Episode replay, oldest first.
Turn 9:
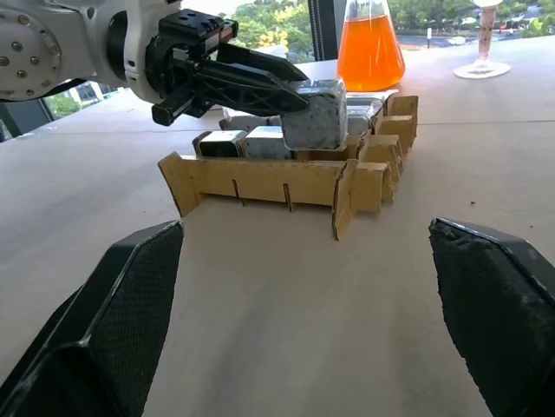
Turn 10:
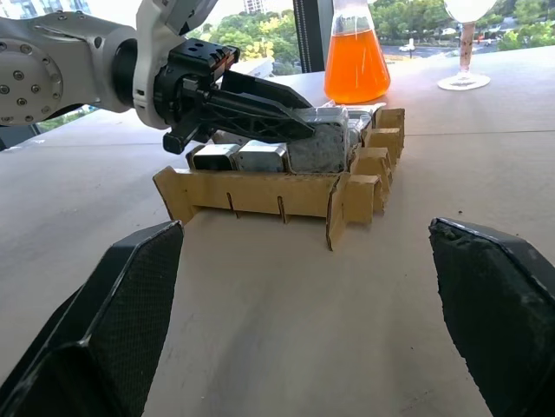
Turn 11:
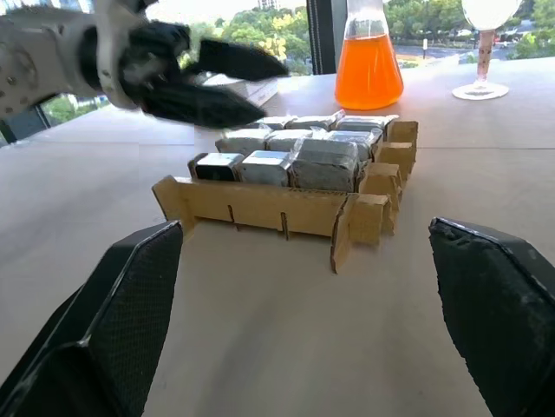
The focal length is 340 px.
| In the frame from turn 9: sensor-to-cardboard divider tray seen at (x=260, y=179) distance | 257 mm |
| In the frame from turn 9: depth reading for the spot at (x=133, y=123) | 569 mm |
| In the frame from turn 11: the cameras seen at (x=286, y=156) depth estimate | 260 mm |
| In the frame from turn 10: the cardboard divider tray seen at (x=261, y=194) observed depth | 260 mm |
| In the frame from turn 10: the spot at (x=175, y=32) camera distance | 215 mm |
